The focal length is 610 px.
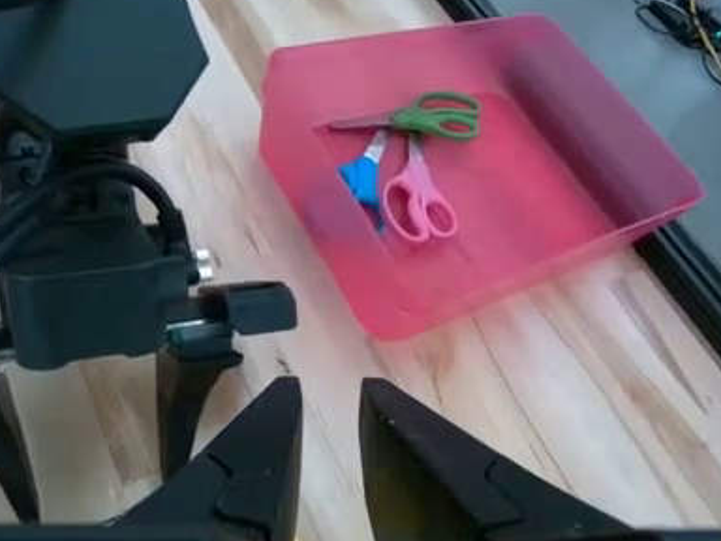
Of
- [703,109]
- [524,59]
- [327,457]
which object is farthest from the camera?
[703,109]

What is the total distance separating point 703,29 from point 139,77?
316.4 cm

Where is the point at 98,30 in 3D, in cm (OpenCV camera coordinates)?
(-7.3, -6.7, 16.4)

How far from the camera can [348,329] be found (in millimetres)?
366

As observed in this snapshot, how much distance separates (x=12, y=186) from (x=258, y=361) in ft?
0.54

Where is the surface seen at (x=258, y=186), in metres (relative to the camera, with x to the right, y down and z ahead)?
(-0.068, -0.055, 0.400)

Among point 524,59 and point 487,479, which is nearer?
point 487,479

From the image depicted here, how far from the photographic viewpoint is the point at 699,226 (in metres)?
2.16

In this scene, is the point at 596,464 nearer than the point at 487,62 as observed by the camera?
Yes

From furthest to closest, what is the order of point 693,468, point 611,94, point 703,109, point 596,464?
point 703,109 → point 611,94 → point 693,468 → point 596,464

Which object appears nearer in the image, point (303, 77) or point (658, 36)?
point (303, 77)

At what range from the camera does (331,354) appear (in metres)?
0.35

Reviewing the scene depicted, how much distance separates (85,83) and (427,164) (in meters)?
0.33

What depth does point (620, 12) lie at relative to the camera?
275.5cm

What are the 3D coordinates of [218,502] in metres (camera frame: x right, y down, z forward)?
(-0.014, 0.024, 0.060)

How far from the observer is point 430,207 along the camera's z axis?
432 millimetres

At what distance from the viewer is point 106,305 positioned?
0.18 meters

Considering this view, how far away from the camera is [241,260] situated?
36.5 centimetres

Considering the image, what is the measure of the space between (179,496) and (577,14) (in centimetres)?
291.5

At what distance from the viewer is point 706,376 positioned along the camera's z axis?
0.45 m

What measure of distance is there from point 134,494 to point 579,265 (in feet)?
1.05

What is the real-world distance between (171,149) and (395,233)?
156 mm

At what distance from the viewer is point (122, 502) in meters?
0.27
